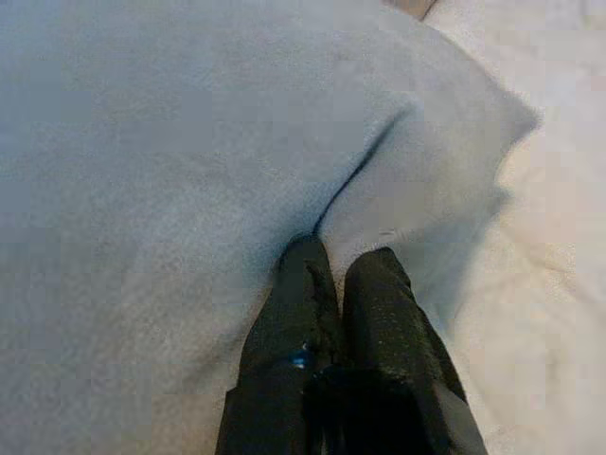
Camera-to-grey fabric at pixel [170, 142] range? 95 millimeters
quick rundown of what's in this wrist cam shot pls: Two dark gripper fingers reach up from the bottom edge and press against or pinch a soft, blue-grey fabric item that looks like a pillow or cushion. It fills most of the left and centre and has a fold running up from the fingertips. A pale cream surface shows on the right.
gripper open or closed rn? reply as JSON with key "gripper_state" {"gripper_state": "closed"}
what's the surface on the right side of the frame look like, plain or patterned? It's a pale cream surface with faint, blurry markings or creases.
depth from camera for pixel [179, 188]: 89 millimeters
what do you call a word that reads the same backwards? A palindrome
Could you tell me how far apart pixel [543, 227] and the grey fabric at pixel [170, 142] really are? 300 millimeters
